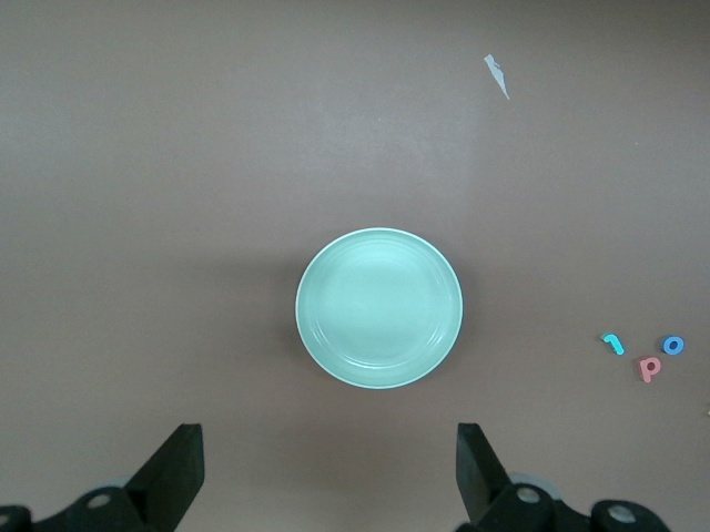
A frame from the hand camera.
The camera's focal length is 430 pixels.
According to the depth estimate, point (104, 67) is 19.0 inches from the camera.
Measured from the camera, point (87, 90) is 19.2 inches away.
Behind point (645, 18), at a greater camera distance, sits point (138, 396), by 3.1 inches.
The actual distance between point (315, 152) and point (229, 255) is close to 6.4 inches.
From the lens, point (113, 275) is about 20.7 inches away.
